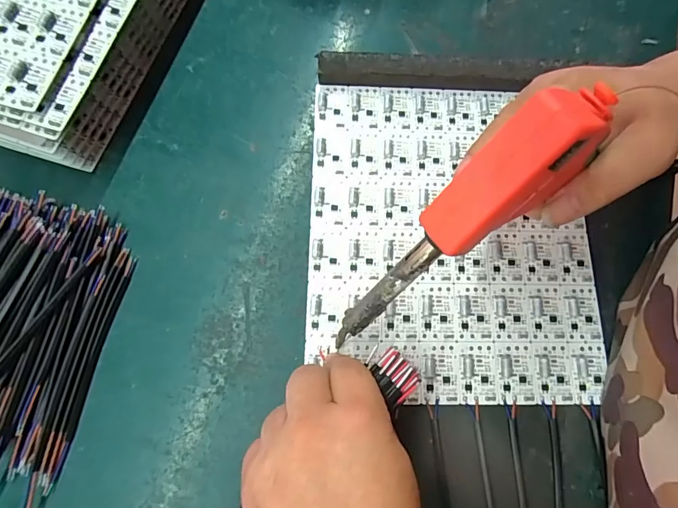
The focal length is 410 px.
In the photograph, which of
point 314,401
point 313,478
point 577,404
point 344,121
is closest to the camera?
point 313,478

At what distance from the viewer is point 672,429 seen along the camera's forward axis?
0.170 meters

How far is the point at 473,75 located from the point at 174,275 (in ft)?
0.886

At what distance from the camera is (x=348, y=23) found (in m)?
0.354

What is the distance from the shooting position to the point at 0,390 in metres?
0.267

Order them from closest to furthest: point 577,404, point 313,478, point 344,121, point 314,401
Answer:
point 313,478, point 314,401, point 577,404, point 344,121

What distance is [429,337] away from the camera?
0.277m

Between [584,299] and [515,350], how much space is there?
64 millimetres

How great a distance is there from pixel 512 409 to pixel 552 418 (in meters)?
0.026

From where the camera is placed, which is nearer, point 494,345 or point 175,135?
point 494,345

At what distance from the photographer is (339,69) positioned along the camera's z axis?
322 mm

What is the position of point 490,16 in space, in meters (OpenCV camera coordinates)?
(0.133, -0.209, 0.352)

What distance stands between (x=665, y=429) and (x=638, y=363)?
1.53 inches

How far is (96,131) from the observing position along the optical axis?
32.0cm

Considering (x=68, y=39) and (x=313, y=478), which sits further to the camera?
(x=68, y=39)

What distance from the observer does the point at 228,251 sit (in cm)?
30.0

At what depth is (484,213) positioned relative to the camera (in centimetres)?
17.9

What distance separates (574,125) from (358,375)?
15.4cm

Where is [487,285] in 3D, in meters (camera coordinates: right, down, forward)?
(0.106, 0.022, 0.285)

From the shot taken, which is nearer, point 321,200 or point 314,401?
point 314,401

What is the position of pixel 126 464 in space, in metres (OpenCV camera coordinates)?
(-0.129, 0.129, 0.265)

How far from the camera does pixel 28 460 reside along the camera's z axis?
0.862 ft

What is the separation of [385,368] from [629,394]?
0.417 ft
